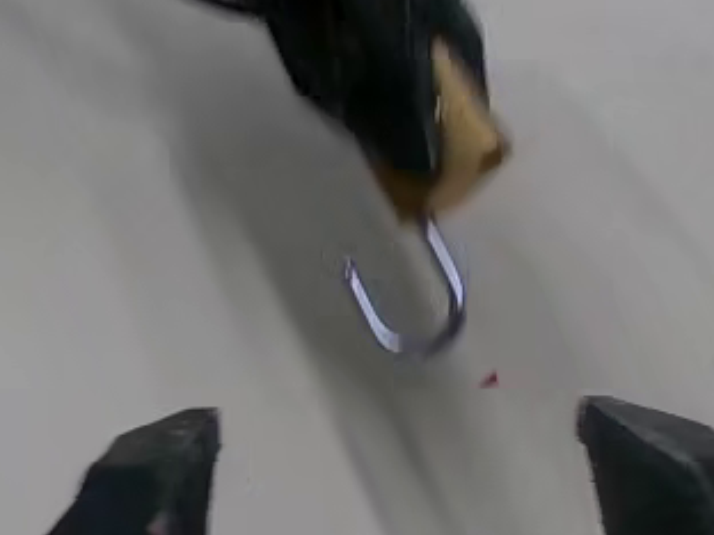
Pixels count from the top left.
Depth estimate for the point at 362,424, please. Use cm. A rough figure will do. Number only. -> 22
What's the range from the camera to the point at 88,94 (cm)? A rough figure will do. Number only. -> 28
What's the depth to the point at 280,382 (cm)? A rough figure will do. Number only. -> 23
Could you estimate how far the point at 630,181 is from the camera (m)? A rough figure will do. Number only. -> 0.30
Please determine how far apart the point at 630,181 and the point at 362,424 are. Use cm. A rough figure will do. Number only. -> 13
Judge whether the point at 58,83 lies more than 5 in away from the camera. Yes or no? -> yes
